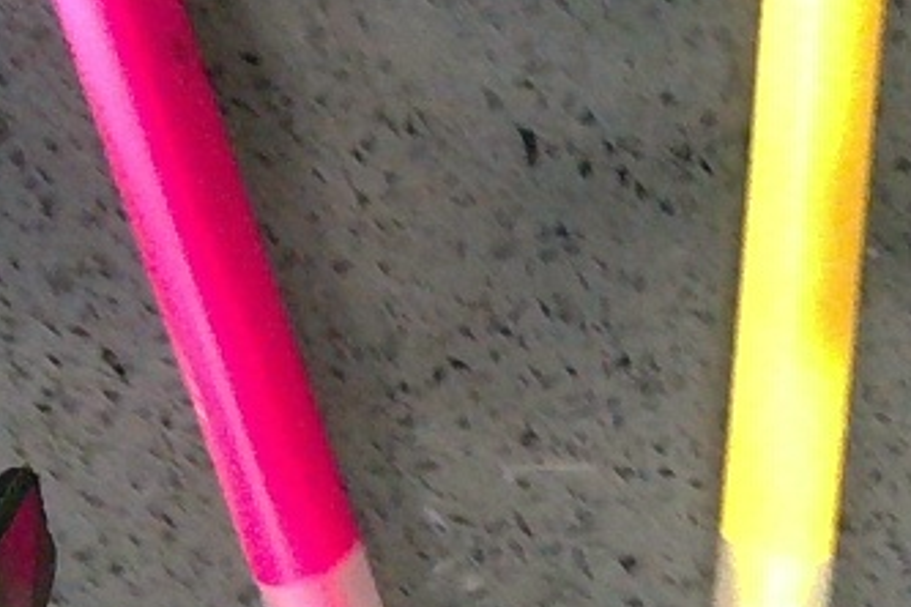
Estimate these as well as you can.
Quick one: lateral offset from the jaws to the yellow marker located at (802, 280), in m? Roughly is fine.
Right 0.04 m.
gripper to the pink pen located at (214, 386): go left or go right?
Left.
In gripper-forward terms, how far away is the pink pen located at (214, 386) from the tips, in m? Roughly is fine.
0.04 m.
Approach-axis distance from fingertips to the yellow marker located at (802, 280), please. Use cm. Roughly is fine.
4 cm.
